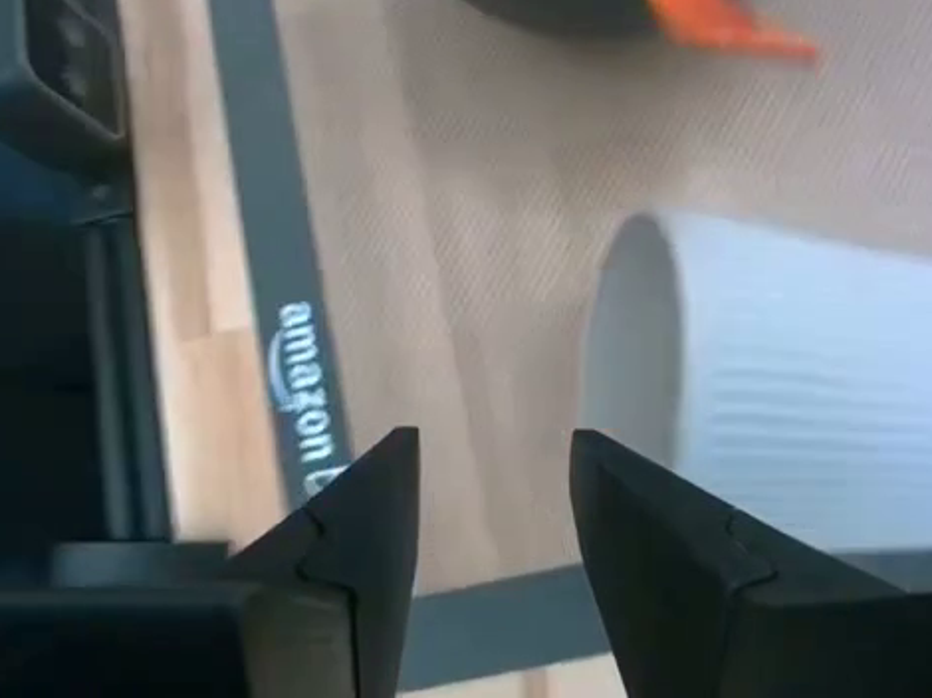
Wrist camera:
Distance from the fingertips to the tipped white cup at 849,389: 3 in.
